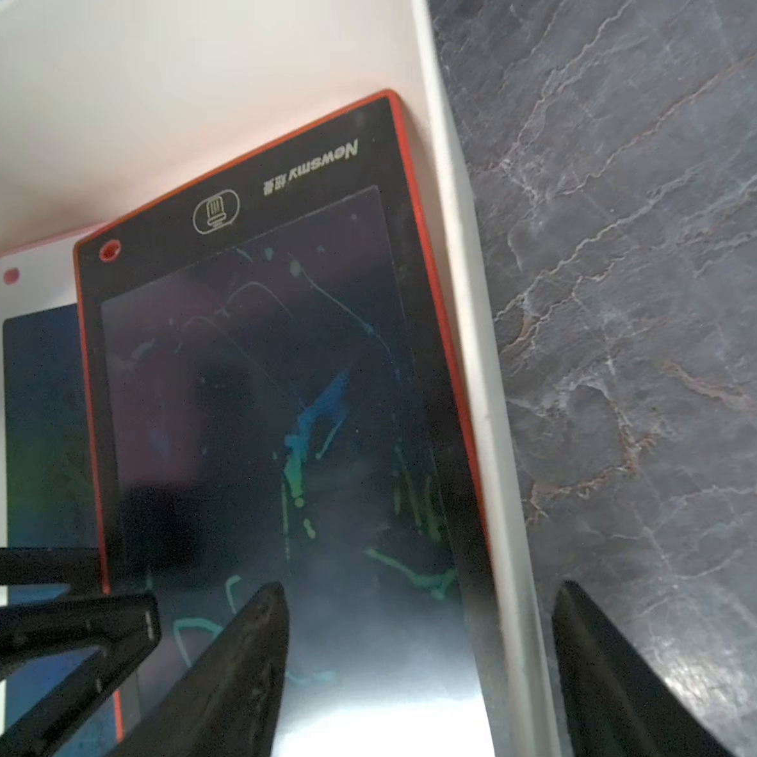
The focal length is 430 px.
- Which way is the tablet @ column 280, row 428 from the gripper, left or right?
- left
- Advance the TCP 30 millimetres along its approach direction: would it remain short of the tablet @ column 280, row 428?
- yes
